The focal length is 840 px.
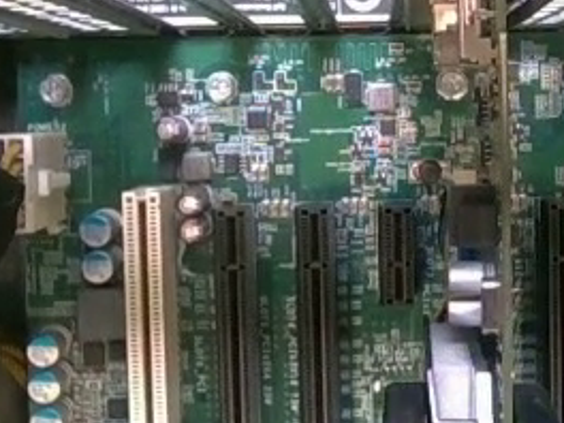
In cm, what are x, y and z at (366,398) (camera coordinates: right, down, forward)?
(2.2, 4.8, 22.1)

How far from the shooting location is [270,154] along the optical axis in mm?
217

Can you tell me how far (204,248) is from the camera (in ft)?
0.720

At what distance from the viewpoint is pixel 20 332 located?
22.7 cm

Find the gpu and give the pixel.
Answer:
(460, 342)

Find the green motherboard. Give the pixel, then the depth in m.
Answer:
(342, 110), 0.214 m

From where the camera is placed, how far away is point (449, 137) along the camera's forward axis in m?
0.211

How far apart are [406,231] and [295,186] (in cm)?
3.1

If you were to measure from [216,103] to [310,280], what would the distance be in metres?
0.051

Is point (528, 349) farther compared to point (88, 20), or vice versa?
point (528, 349)

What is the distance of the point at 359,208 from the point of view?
0.216m

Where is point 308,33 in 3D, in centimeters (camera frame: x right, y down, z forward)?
(0.7, -4.5, 21.3)

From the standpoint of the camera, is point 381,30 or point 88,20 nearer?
point 88,20

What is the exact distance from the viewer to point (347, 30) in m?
0.211

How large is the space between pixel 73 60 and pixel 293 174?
6.3 centimetres

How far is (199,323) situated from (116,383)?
0.026 m

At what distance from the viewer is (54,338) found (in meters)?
0.224

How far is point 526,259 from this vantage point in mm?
211
